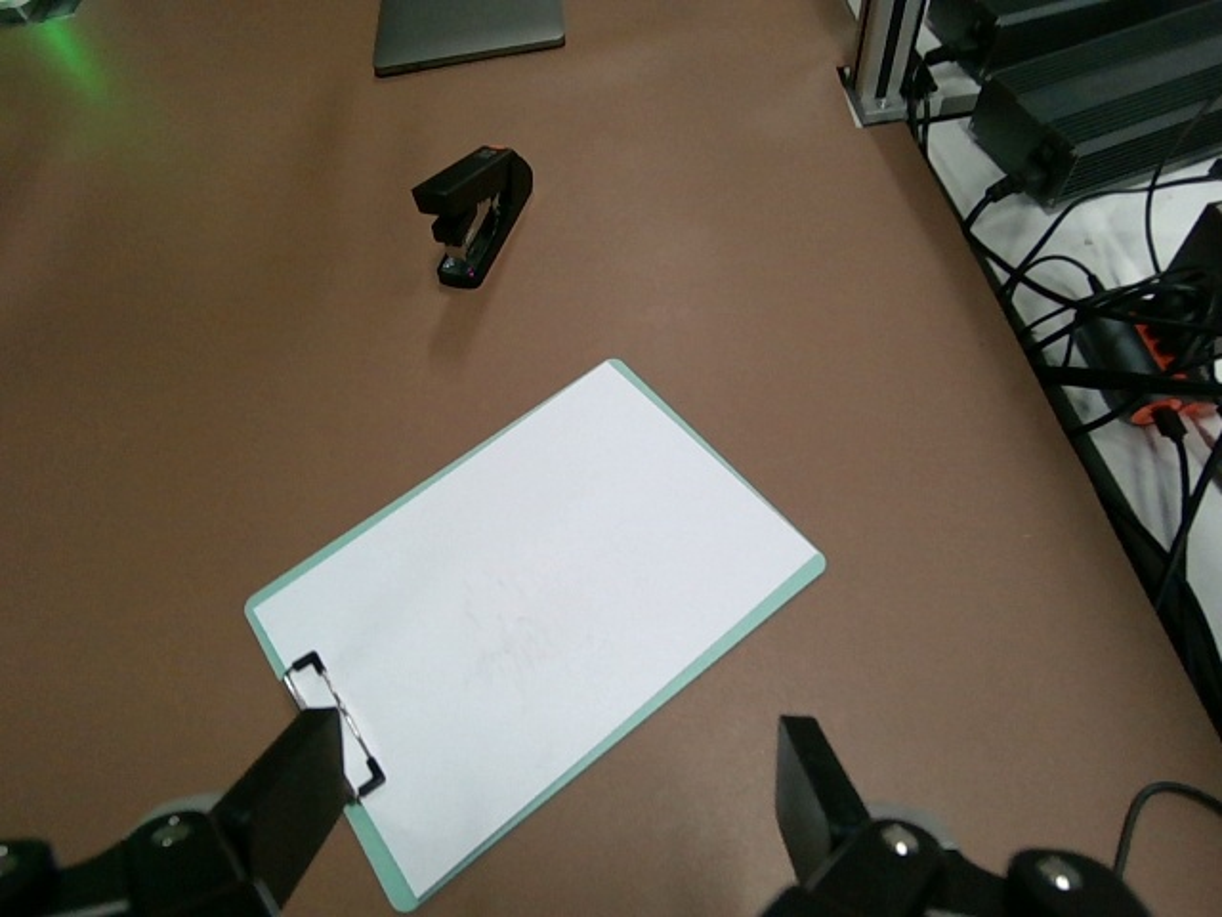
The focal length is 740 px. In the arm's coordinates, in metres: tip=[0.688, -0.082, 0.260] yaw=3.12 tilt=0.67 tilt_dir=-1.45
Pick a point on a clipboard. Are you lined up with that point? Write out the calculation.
Clipboard: at (499, 625)
Spot straight below the gripper: (650, 834)
Error right in the picture ≈ -0.089 m
Error up in the picture ≈ 0.118 m
Picture right, in the arm's axes = (cos(yaw), sin(yaw)) = (cos(3.12), sin(3.12)) = (-1.000, 0.022)
Picture up, in the arm's axes = (-sin(yaw), cos(yaw)) = (-0.022, -1.000)
Move = error right * picture right + error up * picture up = -0.089 * (-1.000, 0.022) + 0.118 * (-0.022, -1.000) = (0.086, -0.120) m
Target = tip + move = (0.688, -0.082) + (0.086, -0.120) = (0.774, -0.202) m
Length of the move = sqrt(0.086^2 + (-0.120)^2) = 0.148 m
Lined up (within 0.02 m)? 0.148 >= 0.02, so no
